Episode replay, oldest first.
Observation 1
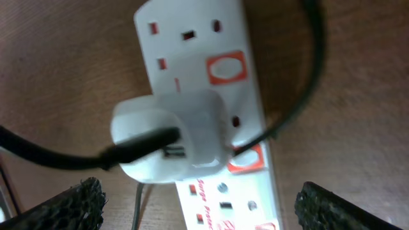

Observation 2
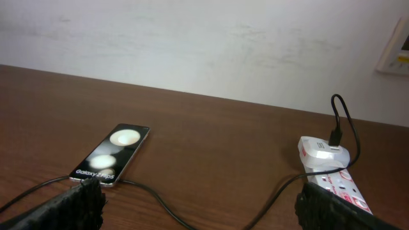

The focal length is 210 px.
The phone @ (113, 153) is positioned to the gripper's left.
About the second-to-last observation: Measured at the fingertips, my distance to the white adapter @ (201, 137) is 2.4 cm.
